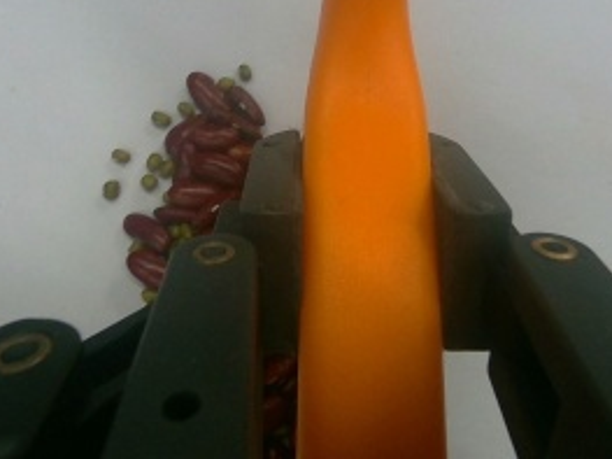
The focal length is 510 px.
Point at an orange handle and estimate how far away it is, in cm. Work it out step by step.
Pixel: (368, 320)
Edges: (303, 179), (429, 179)
Apparent size = 429 - 303 = 126 px
Real size ≈ 1.8 cm
Distance from the camera = focal length * real size / apparent size = 510 * 1.8 / 126 = 7.3 cm
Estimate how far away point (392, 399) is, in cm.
7.0
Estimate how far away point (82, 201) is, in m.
0.143
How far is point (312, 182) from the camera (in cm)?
7.3
